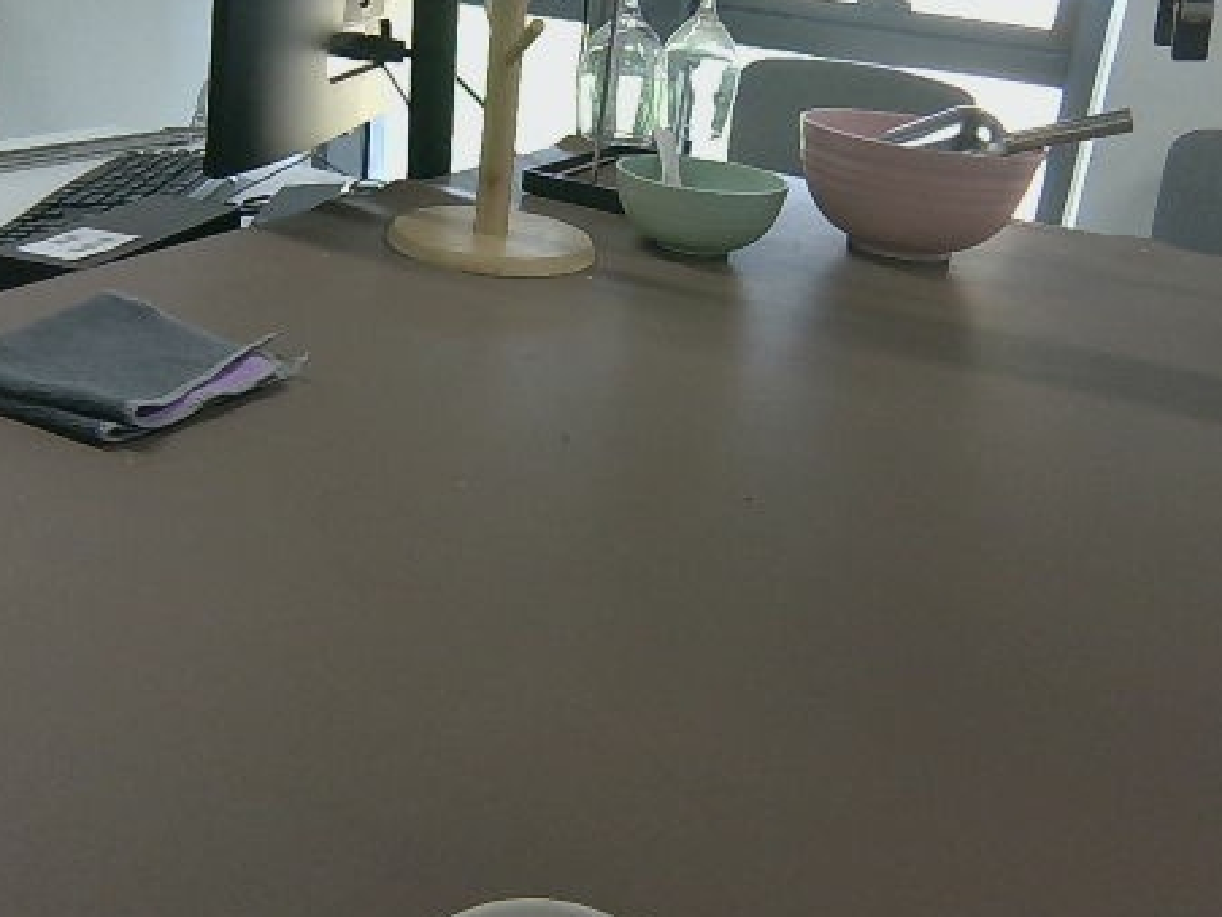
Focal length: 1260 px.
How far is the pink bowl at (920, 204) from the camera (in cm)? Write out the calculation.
True size ≈ 16.6 cm
Opposite edges: (806, 176), (1021, 197)
Size in pixels = √((1021 − 806)² + (197 − 176)²) = 216 px
Distance = focal length × true size / size in pixels = 1260 × 16.6 / 216 = 96.8 cm
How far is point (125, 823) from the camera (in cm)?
32.6
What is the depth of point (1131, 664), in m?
0.459
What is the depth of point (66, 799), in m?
0.332
